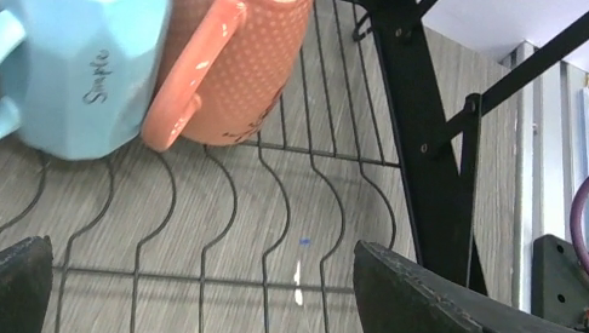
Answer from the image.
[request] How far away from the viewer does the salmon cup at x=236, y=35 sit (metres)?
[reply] approx. 0.248 metres
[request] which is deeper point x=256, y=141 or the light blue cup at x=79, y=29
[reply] point x=256, y=141
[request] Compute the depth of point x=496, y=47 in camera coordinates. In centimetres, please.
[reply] approx. 55.5 centimetres
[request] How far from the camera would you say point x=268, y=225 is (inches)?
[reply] approx. 12.0 inches
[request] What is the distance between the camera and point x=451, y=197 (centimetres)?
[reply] approx. 31.9 centimetres
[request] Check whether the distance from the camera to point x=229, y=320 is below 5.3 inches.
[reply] no
